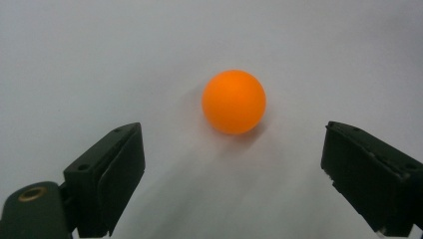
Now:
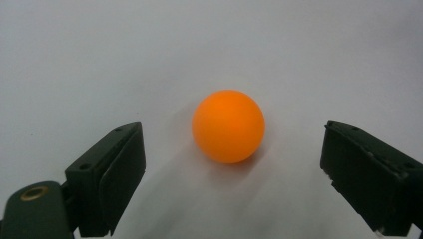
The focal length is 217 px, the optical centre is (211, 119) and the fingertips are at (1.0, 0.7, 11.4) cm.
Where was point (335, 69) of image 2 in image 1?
[332, 60]
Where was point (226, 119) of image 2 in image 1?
[233, 94]
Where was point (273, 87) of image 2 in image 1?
[274, 73]
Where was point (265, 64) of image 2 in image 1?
[267, 54]
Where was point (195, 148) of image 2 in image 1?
[204, 123]
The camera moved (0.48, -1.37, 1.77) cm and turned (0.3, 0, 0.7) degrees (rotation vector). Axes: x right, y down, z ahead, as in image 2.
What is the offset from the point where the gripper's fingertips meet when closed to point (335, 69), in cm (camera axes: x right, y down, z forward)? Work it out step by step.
Same point in image 1: (332, 60)
Lens distortion: small, but the point shifts too little to triangulate reliably
Estimated depth ~ 17.6 cm
Right of the camera = (x - centre x) * depth / focal length = (335 - 211) * 17.6 / 217 = 10.1 cm
Down from the camera = (y - centre y) * depth / focal length = (69 - 119) * 17.6 / 217 = -4.1 cm
From the fingertips = (right, down, depth) - fingertips = (10.1, -4.1, 17.6) - (1.0, 0.7, 11.4) = (9.1, -4.8, 6.2) cm
Between the fingers? no
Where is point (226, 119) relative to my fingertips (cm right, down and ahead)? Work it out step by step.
Same point in image 1: (233, 94)
Lens distortion: small
With the camera's turn undone = (233, 94) rotated by (-0.3, 0, -0.7) degrees = (233, 95)
Parallax in y = 95 - 119 = -24 px
Pixels from centre = 95 - 119 = -24 px
Depth = (focal length * move down - pixels from centre * move ahead) / parallax = (217 * (-1.37) - (-24) * 1.77) / (-24) = (-297.29 - (-42.48)) / (-24) = -254.81 / (-24) = 10.6 cm
Right of the camera = (x - centre x) * depth / focal length = (226 - 211) * 10.6 / 217 = 0.7 cm
Down from the camera = (y - centre y) * depth / focal length = (119 - 119) * 10.6 / 217 = 0.0 cm
From the fingertips = (right, down, depth) - fingertips = (0.7, 0.0, 10.6) - (1.0, 0.7, 11.4) = (-0.3, -0.7, -0.8) cm
Between the fingers? yes
